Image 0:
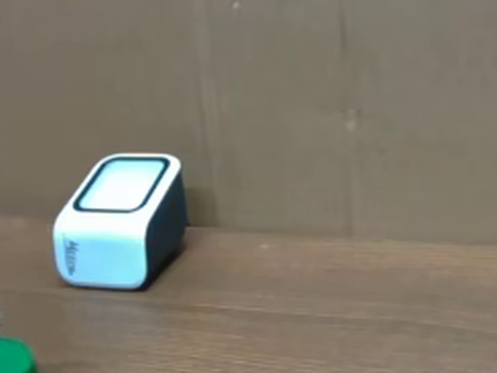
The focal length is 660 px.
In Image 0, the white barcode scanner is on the left.
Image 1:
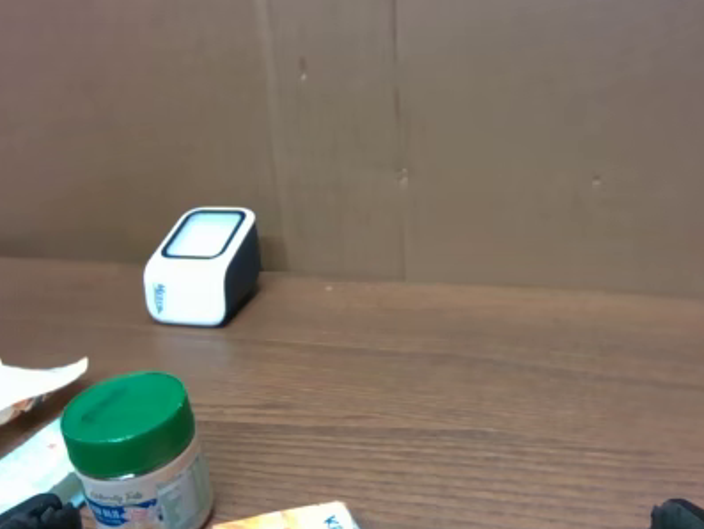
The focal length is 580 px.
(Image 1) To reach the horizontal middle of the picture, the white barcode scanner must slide right.
